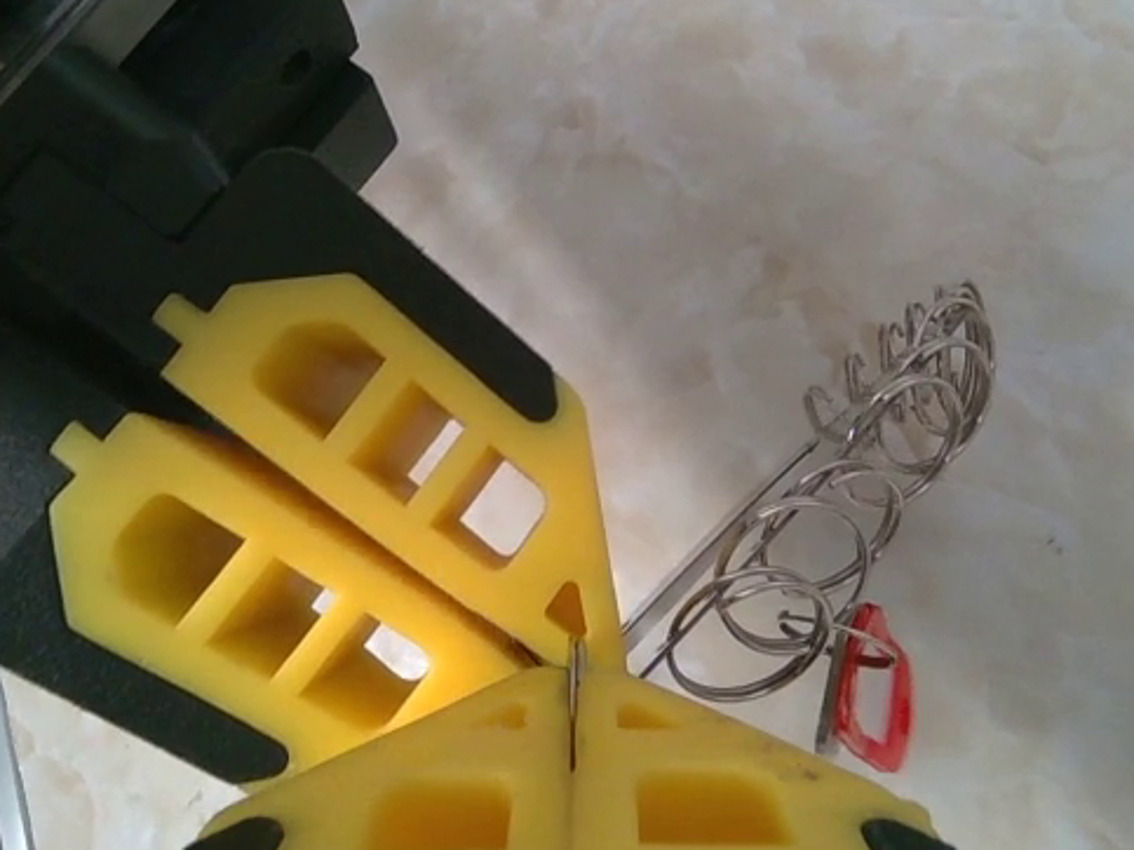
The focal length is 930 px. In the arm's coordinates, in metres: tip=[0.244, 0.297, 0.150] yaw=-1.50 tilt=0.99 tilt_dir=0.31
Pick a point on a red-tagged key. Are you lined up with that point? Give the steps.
Red-tagged key: pixel (886, 752)
Going straight down, the gripper lands at: (786, 798)
Gap right in the picture ~ 0.024 m
Gap up in the picture ~ 0.008 m
Picture right, in the arm's axes = (cos(yaw), sin(yaw)) = (cos(-1.50), sin(-1.50)) = (0.071, -0.997)
Picture up, in the arm's axes = (-sin(yaw), cos(yaw)) = (0.997, 0.071)
Move = gap right * picture right + gap up * picture up = 0.024 * (0.071, -0.997) + 0.008 * (0.997, 0.071) = (0.010, -0.023) m
New position = tip + move = (0.244, 0.297) + (0.010, -0.023) = (0.254, 0.274) m
Distance to move = sqrt(0.010**2 + (-0.023)**2) = 0.025 m
Lined up (within 0.02 m)? 0.025 >= 0.02, so no
